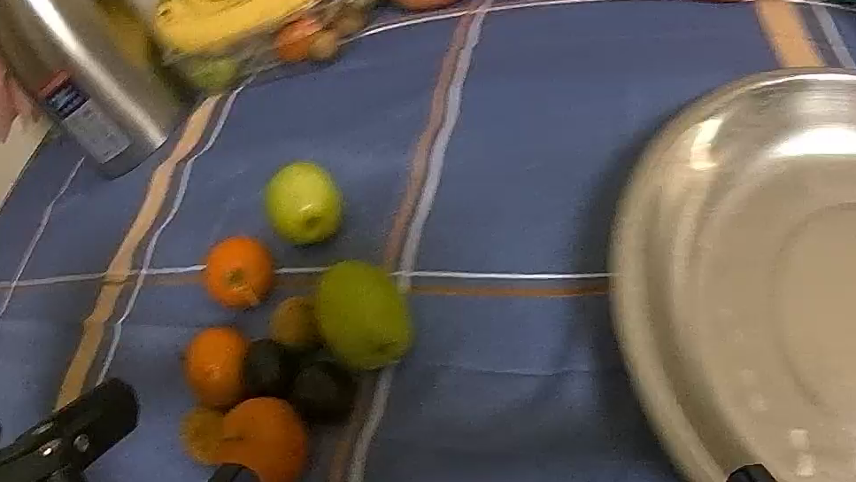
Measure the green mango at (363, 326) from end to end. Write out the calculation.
Actual size: about 4.6 cm
Edge pixels: (352, 260), (371, 371)
Apparent size = sqrt((371 - 352)^2 + (371 - 260)^2) = 113 px
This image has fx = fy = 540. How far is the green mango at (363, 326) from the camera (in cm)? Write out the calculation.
Depth = focal length * actual size / apparent size = 540 * 4.6 / 113 = 22.0 cm
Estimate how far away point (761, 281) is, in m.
0.201
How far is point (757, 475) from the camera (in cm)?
9.3
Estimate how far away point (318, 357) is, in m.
0.233
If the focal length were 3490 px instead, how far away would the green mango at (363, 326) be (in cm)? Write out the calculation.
Depth = focal length * actual size / apparent size = 3490 * 4.6 / 113 = 142.1 cm
